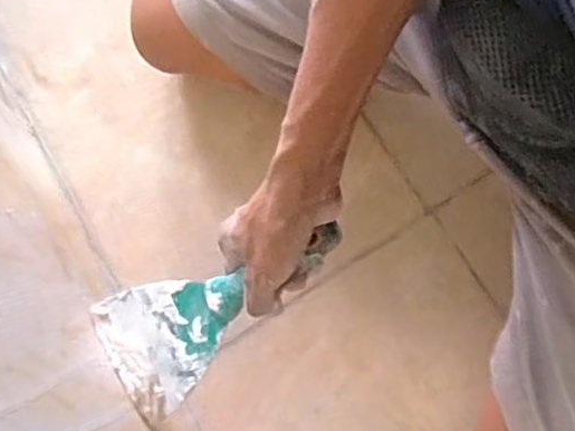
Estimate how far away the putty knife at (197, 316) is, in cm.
48.7
